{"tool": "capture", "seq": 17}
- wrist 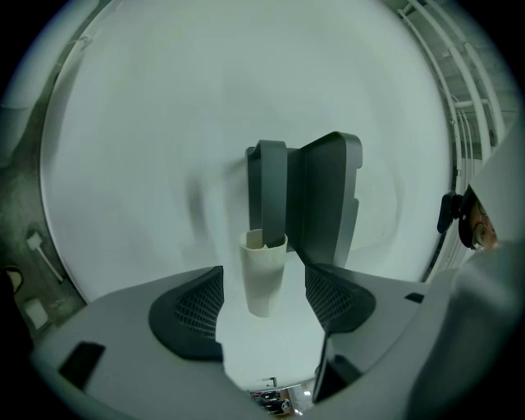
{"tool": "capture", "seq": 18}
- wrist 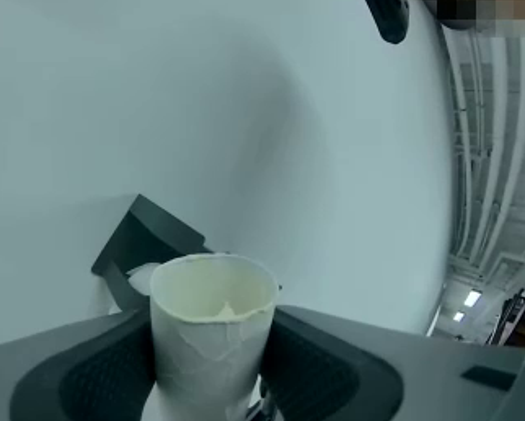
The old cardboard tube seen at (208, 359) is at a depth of 8cm.
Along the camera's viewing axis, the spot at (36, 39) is 12cm out.
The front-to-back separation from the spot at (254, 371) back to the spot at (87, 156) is 9cm.
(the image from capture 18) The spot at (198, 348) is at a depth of 8cm.
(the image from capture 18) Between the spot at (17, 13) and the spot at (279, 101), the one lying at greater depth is the spot at (279, 101).
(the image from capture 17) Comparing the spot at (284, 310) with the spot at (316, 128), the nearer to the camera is the spot at (316, 128).
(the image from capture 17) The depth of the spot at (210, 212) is 17cm.
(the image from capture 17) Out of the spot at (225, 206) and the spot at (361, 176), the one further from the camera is the spot at (361, 176).
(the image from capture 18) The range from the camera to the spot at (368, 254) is 71cm.
